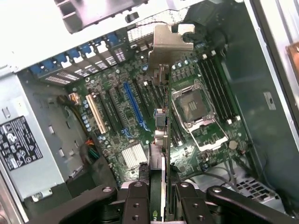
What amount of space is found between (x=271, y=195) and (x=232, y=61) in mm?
264

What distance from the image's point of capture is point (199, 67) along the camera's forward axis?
1.298 ft

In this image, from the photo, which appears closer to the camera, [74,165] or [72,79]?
[74,165]

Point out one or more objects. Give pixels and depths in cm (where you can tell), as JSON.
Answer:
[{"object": "gpu", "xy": [161, 154]}, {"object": "motherboard", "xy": [117, 140], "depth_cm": 39.8}, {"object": "empty processor socket", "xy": [193, 109], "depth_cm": 39.7}]

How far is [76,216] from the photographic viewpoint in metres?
0.079

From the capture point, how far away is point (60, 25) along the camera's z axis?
403 millimetres

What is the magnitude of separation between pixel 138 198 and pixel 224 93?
36.1 centimetres

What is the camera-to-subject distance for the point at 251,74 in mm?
307

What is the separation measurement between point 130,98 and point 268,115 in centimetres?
25.4

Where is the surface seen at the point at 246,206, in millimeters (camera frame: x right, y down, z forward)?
(45, 43, 83)

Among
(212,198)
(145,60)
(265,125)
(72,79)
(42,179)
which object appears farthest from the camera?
(145,60)

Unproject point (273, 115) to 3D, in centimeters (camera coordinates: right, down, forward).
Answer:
(19.9, 0.2, 29.0)

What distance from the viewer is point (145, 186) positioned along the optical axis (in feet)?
0.340

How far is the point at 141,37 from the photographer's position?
352mm

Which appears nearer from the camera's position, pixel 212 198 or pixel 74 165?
pixel 212 198

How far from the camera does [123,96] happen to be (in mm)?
394

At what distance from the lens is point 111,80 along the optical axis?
0.393 metres

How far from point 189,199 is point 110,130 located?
325 millimetres
